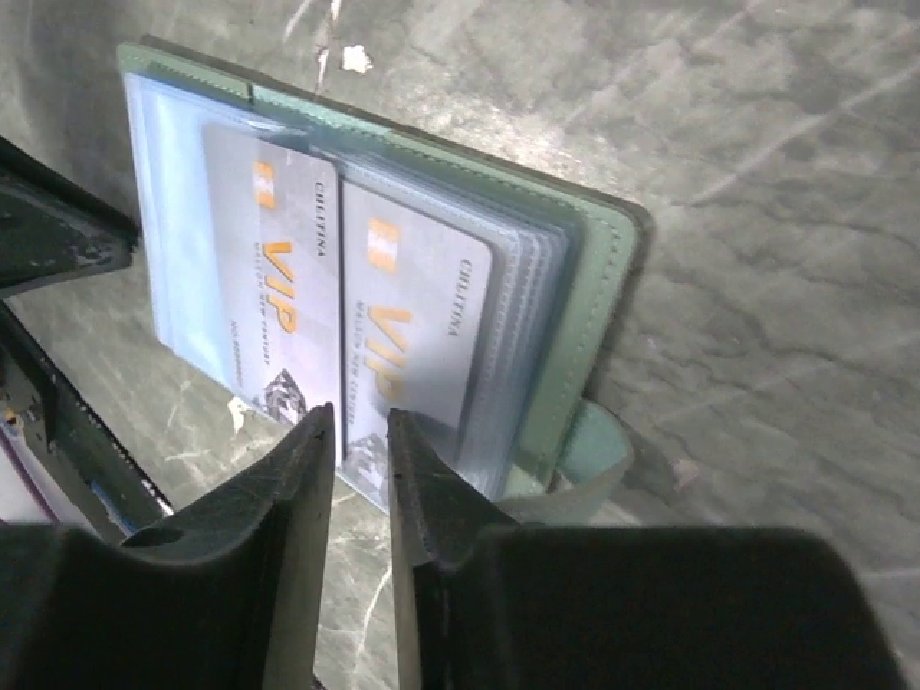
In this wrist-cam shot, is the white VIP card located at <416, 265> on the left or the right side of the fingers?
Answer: right
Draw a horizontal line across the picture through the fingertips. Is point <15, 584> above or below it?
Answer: below
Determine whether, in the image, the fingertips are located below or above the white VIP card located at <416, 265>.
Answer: below
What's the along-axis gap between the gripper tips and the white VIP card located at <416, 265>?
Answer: 17 mm
